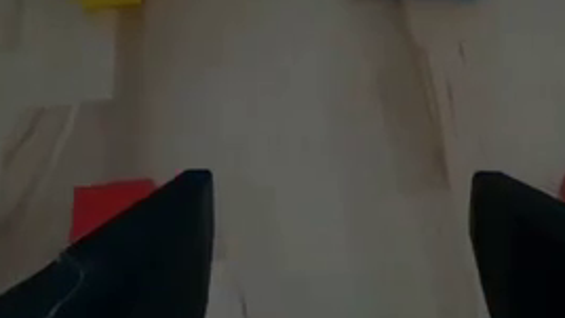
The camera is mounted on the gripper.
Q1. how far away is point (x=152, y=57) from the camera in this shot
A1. Its depth is about 31.3 cm.

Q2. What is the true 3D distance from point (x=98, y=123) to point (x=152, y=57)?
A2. About 4.0 cm.

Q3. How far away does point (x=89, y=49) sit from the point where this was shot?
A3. 31.6 cm from the camera.

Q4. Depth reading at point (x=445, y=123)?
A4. I'd say 29.3 cm.

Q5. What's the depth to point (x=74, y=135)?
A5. Approximately 29.6 cm.

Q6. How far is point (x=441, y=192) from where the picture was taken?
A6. Around 27.9 cm.

